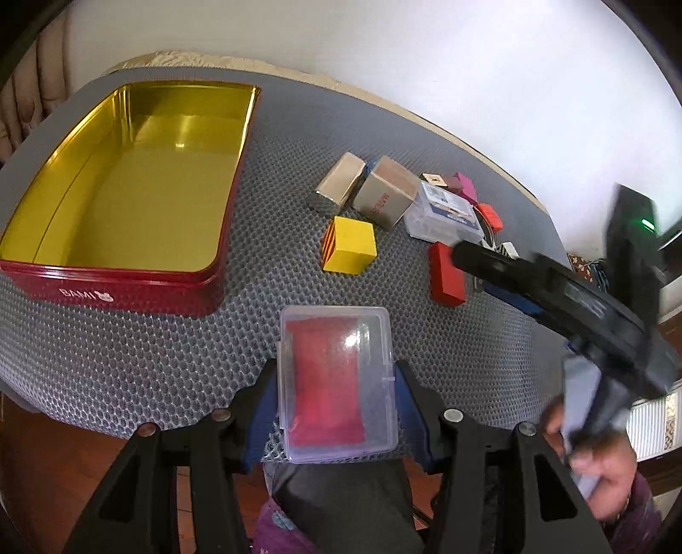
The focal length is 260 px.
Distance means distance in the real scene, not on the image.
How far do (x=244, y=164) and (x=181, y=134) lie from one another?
0.099 metres

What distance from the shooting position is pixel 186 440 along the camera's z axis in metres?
0.063

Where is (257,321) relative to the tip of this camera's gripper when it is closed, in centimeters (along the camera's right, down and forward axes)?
(-6.1, -1.2, 6.9)

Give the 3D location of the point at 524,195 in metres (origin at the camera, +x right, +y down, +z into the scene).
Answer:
(0.542, -0.278, 0.578)

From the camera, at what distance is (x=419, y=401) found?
3.30 inches

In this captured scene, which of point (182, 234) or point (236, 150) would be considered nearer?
point (182, 234)

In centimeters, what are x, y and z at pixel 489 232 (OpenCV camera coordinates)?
(24.2, -9.4, 35.8)

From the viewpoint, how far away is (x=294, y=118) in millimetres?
324

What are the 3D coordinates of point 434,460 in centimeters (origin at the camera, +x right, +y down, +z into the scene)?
(2.8, 4.8, 6.1)

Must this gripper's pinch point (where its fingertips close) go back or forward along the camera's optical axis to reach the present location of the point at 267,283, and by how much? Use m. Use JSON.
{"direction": "forward", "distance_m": 0.085}

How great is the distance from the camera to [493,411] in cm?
24.4

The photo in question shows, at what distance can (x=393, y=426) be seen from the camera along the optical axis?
0.348ft

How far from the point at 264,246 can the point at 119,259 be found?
13.6 cm

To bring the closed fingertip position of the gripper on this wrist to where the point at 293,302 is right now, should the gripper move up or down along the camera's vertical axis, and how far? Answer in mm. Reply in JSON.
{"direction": "up", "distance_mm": 26}

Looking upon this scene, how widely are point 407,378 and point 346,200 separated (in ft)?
0.703

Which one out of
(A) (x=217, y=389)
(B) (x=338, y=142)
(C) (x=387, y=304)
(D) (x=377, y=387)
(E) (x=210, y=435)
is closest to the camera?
(E) (x=210, y=435)

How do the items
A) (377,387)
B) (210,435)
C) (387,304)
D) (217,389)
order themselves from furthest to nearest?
(387,304)
(217,389)
(377,387)
(210,435)

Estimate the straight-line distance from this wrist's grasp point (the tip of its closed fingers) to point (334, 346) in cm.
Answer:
1.8

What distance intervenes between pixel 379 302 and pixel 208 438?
0.672ft

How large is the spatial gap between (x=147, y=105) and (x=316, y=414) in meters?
0.361

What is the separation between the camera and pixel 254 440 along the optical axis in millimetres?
71

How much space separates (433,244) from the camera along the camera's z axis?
0.304 meters

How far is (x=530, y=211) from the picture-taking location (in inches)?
21.48

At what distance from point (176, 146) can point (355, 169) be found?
0.211 m

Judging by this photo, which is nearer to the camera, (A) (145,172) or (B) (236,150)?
(A) (145,172)

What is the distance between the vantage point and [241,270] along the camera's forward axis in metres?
0.211

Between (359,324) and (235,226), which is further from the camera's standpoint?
(235,226)
